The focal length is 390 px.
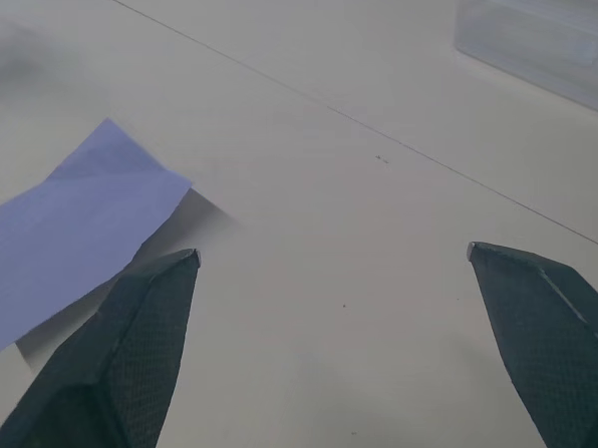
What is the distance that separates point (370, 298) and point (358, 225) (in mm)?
51

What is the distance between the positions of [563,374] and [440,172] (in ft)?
0.663

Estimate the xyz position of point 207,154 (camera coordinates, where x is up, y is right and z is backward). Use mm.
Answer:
(50, -66, -283)

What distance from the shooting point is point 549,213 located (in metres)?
0.225

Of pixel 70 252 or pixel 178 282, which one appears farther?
pixel 70 252

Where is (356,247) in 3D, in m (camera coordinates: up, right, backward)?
(-0.013, 0.033, -0.225)

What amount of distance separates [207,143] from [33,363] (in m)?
0.173

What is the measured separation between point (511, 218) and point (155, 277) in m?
0.215

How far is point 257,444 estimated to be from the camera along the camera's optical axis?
148 mm

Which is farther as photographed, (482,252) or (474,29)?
(474,29)

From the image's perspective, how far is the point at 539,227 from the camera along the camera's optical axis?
0.221 metres

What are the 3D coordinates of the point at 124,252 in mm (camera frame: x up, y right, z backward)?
(-16, -99, -224)

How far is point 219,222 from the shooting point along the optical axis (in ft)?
0.800

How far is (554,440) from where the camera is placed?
6.9cm

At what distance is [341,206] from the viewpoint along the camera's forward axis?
0.804ft

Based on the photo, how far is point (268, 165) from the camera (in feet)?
0.893

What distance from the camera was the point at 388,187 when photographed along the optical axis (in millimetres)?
251

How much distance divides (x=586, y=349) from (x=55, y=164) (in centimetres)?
32.4

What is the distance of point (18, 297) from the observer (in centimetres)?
21.5

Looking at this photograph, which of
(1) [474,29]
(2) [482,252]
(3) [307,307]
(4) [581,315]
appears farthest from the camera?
(1) [474,29]

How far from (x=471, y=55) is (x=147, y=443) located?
1.190 feet

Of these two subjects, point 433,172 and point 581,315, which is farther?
point 433,172

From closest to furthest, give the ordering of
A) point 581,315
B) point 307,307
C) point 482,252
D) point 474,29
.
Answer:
1. point 581,315
2. point 482,252
3. point 307,307
4. point 474,29
